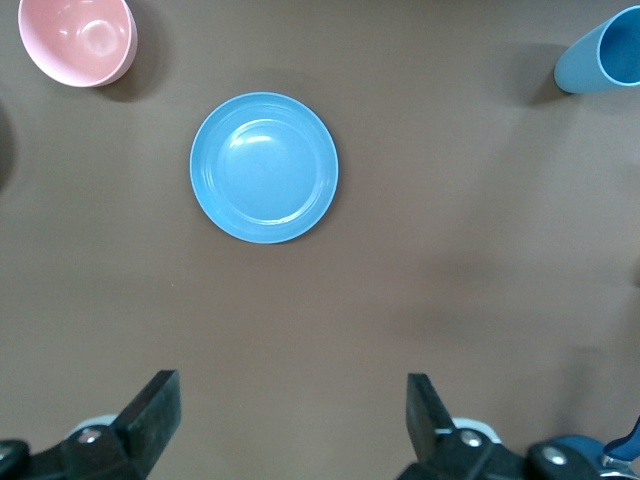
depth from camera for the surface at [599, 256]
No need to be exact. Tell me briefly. Somewhere near 55 cm.
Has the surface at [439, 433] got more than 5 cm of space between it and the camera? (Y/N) Y.
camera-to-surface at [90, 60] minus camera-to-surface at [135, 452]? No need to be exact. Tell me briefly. By about 39 cm.
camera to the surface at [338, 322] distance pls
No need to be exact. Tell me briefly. Somewhere near 58 cm.
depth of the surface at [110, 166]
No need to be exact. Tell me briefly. Close to 54 cm.
